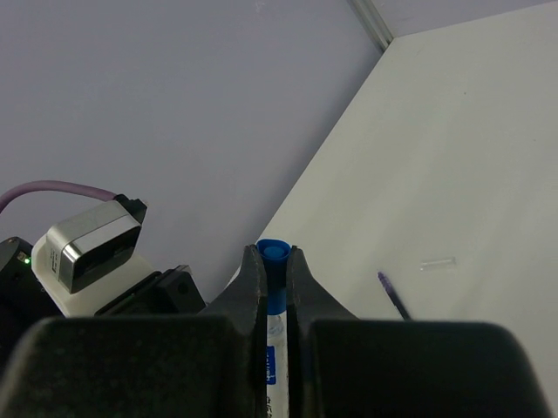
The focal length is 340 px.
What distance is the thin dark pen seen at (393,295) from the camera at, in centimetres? Approximately 44.4 centimetres.
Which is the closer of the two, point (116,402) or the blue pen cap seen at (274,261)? It's point (116,402).
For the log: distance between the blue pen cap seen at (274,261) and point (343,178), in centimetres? Roughly 53.5 centimetres.
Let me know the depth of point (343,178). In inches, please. Roughly 25.3 inches.
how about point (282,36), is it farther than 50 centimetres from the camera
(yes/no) Yes
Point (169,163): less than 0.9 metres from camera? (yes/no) Yes
